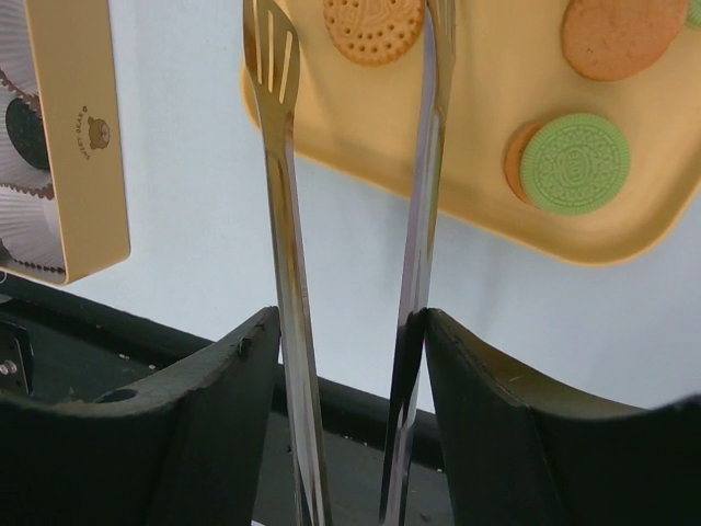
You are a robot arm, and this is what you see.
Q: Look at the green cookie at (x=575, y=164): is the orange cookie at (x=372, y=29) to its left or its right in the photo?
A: Left
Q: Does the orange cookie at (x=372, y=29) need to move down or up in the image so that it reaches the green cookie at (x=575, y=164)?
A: Down
